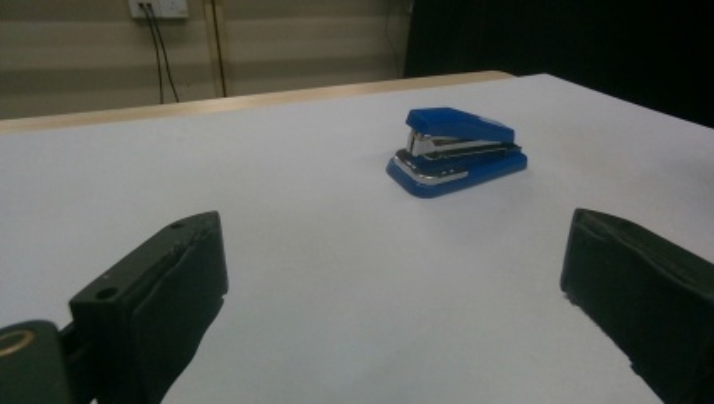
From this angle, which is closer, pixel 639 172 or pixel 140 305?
pixel 140 305

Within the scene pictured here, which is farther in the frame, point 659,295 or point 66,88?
point 66,88

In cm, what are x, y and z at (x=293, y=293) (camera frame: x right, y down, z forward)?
(-3.6, 5.1, 20.6)

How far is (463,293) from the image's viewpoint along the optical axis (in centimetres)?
21.6

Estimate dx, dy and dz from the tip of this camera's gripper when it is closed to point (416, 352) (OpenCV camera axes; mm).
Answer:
(20, 68, 69)

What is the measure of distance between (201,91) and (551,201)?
4.660 feet

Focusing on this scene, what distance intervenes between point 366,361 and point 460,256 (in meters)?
0.100

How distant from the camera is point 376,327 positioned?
7.58 inches

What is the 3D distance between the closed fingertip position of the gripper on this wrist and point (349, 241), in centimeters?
13.4

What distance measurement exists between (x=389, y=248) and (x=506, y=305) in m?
0.078

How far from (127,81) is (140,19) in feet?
0.696

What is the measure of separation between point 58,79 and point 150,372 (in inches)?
58.30

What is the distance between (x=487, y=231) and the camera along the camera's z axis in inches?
10.46

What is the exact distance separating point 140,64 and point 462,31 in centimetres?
112.2

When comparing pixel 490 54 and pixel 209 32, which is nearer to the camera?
pixel 490 54

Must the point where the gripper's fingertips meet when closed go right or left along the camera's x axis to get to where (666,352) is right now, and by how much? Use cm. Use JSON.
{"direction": "right", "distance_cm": 4.5}

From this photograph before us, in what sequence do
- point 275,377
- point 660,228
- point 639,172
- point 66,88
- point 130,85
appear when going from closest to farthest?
1. point 275,377
2. point 660,228
3. point 639,172
4. point 66,88
5. point 130,85

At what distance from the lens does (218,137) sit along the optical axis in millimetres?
352

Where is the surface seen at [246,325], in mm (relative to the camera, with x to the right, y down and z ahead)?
(-57, 63, 187)

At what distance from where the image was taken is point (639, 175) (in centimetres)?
35.4

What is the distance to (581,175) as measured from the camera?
1.131 ft

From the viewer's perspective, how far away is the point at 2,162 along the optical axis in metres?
0.288

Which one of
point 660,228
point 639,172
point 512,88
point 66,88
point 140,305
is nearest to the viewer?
point 140,305

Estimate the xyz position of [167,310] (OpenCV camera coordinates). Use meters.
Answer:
(-0.035, 0.020, 0.067)

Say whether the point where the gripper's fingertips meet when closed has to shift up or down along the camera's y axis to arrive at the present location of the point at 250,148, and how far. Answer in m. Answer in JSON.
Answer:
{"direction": "up", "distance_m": 0.057}

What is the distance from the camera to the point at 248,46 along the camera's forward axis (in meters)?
1.433

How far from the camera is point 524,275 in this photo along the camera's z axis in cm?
23.2
